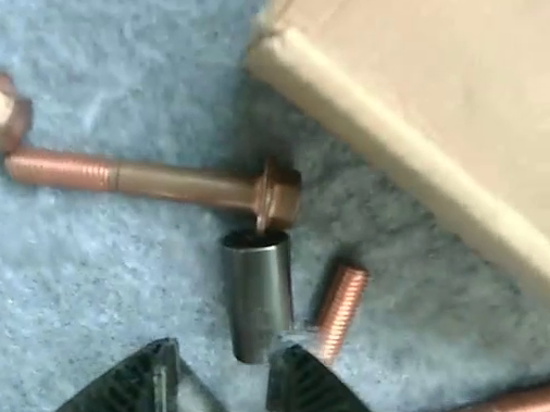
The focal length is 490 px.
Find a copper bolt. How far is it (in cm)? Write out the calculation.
Position in the image: (269, 196)
Endpoints: (22, 181), (298, 198)
Apparent span = sqrt((298 - 22)**2 + (198 - 181)**2) = 277 px
Actual span ~ 7.2 cm
Depth = focal length * actual span / apparent span = 490 * 7.2 / 277 = 12.7 cm
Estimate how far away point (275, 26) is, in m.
0.07
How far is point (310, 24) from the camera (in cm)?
7.4
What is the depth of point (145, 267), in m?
0.14
